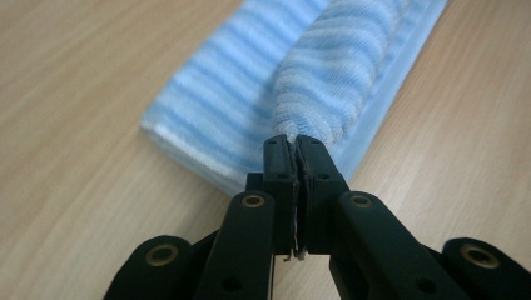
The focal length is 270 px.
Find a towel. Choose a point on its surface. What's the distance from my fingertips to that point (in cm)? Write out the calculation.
Where the fingertips would meet: pixel (288, 168), depth ≈ 11.4 cm
Towel: pixel (297, 70), depth ≈ 17.6 cm
Ahead = object depth − fingertip depth = 17.6 − 11.4 = 6.2 cm
Right of the fingertips ≈ 1.1 cm
Down from the fingertips ≈ -5.9 cm
Total distance = √(ahead² + right² + down²) = √(6.2² + 1.1² + (-5.9)²) = 8.6 cm
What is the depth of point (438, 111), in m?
0.189
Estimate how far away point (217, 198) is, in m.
0.167
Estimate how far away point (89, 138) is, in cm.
18.1
